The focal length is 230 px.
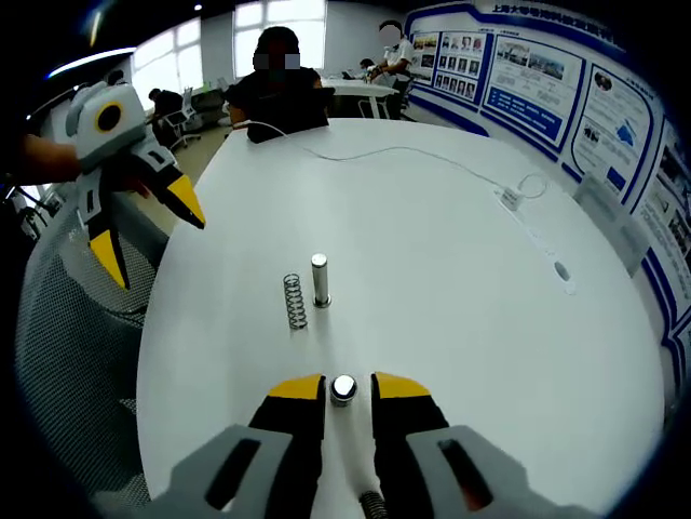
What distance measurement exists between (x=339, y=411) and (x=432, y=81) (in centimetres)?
396.9

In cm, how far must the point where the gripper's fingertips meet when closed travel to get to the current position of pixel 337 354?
5.5

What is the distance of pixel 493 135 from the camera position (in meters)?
1.843

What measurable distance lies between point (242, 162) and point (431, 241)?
1.277 feet

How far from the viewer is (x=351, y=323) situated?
19.6 centimetres

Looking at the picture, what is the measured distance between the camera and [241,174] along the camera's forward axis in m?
0.360

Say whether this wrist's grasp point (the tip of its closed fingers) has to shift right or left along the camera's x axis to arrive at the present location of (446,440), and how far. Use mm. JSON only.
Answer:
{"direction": "right", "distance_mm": 24}

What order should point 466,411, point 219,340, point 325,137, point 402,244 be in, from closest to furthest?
point 466,411 → point 219,340 → point 402,244 → point 325,137

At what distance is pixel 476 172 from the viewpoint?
438 mm

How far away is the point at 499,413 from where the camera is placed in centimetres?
14.0

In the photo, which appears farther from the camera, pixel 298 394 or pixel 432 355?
pixel 432 355

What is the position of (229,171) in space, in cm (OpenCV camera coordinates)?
(-23.3, -18.8, 37.1)

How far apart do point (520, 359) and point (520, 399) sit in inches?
1.73

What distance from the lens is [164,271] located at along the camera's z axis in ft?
0.701

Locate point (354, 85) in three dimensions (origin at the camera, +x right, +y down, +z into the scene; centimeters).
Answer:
(4.8, -162.1, 155.2)

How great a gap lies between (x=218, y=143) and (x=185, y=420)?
3.554 m

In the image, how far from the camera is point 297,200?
1.009 feet

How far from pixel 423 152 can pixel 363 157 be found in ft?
0.538

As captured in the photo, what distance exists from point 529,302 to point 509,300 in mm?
38

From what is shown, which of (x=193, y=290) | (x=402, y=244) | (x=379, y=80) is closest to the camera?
(x=193, y=290)

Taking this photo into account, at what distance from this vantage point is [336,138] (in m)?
0.484

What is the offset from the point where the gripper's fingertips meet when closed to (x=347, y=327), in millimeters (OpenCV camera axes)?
(-6, -11, 68)

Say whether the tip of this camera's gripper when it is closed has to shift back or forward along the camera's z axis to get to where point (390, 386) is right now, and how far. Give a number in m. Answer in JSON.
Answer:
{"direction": "back", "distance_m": 0.037}

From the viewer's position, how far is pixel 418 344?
0.611 ft

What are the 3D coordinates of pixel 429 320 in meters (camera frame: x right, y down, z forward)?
(0.075, 0.049, 0.202)

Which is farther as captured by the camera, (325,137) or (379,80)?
(379,80)

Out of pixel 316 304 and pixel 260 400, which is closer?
pixel 260 400
